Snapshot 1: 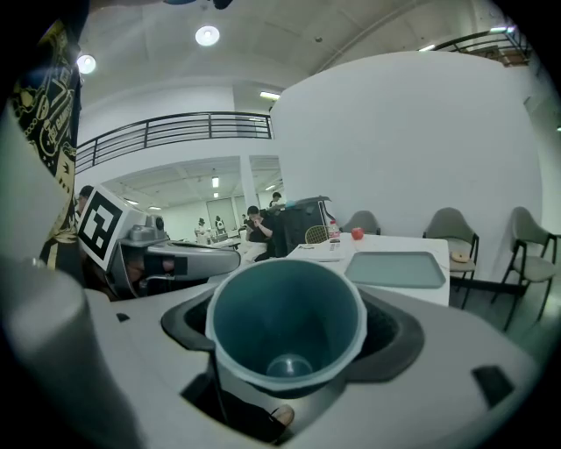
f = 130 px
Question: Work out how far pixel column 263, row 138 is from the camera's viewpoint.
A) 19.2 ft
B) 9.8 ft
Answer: B)

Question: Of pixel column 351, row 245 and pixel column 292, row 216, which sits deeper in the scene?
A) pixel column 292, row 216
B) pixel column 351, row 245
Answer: A)

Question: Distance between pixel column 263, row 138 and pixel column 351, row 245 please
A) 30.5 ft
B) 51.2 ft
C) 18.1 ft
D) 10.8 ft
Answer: D)

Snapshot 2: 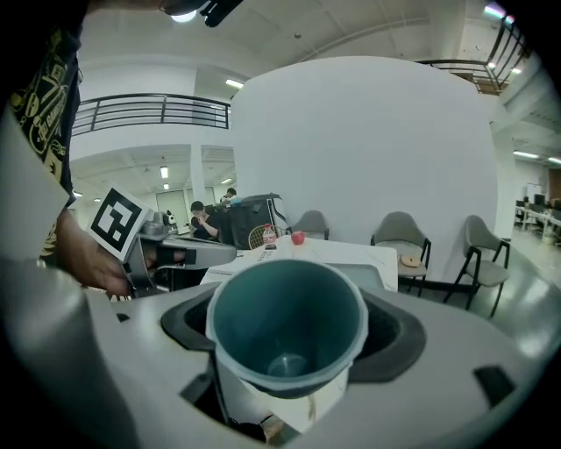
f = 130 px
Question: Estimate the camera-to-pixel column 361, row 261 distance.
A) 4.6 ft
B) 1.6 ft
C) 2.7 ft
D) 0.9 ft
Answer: B)

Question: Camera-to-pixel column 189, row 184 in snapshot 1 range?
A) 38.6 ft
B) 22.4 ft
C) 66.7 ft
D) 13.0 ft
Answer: D)

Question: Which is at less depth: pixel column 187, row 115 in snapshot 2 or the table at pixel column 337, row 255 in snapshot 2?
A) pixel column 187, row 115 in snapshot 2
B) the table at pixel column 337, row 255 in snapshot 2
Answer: B)

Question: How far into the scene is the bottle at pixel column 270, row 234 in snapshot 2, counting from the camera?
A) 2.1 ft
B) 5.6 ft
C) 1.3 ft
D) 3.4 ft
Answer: A)

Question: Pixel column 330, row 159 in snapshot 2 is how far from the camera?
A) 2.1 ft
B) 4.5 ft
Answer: B)

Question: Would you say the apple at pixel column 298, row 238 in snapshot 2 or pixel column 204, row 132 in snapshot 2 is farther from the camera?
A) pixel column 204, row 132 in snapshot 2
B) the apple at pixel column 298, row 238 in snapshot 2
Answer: A)

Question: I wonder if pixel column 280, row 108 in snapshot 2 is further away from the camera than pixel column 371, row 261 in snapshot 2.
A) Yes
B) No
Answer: A)

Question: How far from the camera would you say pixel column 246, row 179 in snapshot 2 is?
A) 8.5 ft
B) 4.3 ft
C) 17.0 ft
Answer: A)

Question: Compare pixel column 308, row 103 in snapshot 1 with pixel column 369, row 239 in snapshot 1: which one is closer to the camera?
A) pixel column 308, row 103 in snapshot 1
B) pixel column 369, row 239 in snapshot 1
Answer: B)

